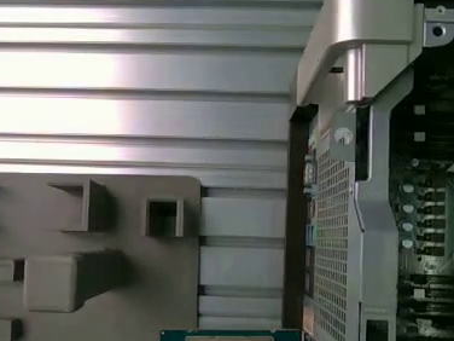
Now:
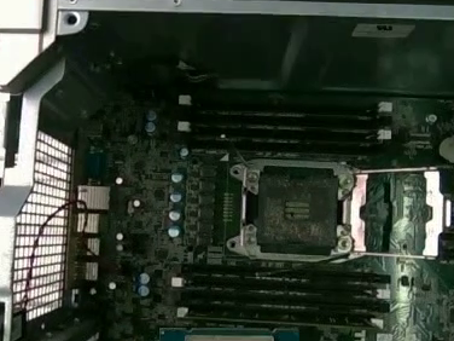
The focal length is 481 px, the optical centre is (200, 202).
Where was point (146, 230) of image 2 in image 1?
hidden
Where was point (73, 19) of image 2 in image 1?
[438, 31]
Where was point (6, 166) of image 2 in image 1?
[359, 179]
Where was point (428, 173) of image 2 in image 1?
out of view
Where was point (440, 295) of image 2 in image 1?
out of view
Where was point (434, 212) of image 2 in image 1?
out of view
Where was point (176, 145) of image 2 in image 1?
[405, 156]
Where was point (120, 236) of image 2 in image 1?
hidden
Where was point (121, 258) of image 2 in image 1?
hidden
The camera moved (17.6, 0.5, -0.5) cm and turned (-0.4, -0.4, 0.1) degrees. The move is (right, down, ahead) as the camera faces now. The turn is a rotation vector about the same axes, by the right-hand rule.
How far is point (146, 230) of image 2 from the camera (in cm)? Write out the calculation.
Same point in image 1: hidden, so can't triangulate
Depth by eye ≈ 36.8 cm
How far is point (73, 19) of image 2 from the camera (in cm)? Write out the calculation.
Same point in image 1: (438, 31)
Lens distortion: small
With the camera's turn undone = (438, 31) rotated by (0.4, 0.4, -0.1) degrees = (442, 26)
Disparity in x = 442 - 73 = 369 px
Pixels from centre = 442 - 200 = 242 px
Depth = (focal length · move right - pixels from centre · move ahead) / disparity = (481 · 17.6 - 242 · (-0.5)) / 369 = (8465.6 - (-121)) / 369 = 8586.6 / 369 = 23.3 cm
